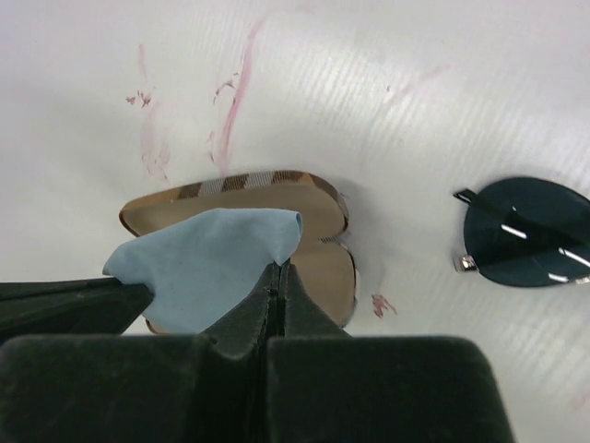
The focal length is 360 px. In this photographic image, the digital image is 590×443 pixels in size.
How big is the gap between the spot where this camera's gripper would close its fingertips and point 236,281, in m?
0.03

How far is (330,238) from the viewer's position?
0.752 ft

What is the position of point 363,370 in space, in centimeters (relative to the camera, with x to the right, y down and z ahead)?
(0.6, 1.3, 3.2)

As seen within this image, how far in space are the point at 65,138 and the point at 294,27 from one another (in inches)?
9.29

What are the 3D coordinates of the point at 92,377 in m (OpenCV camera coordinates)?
(-0.018, 0.014, 0.032)

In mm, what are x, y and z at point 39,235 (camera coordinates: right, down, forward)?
(-265, 13, 367)

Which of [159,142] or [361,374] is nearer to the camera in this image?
[361,374]

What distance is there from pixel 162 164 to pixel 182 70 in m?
0.07

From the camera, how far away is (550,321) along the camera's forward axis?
0.630 feet

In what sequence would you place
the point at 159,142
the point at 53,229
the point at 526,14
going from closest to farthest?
the point at 526,14
the point at 159,142
the point at 53,229

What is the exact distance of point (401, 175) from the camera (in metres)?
0.21

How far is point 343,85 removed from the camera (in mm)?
214

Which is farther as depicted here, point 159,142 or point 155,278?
point 159,142

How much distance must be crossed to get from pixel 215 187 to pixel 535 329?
0.19 metres

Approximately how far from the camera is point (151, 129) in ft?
0.92

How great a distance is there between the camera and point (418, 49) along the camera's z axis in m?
0.19

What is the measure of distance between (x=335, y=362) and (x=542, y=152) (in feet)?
0.64

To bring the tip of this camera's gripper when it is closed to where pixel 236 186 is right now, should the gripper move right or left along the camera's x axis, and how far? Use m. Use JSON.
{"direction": "left", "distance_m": 0.027}

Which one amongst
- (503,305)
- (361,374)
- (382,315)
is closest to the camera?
(361,374)

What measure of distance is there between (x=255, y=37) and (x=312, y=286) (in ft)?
0.54

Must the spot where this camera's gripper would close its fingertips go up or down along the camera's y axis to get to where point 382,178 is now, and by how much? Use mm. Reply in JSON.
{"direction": "up", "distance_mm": 46}

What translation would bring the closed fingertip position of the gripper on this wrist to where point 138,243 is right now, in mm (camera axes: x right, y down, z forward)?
(-73, -10, 31)

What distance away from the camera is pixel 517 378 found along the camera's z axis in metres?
0.20

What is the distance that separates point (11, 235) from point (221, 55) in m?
0.32

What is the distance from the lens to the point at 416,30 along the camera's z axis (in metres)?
0.19

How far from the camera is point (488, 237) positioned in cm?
18.7

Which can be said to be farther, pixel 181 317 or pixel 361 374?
pixel 181 317
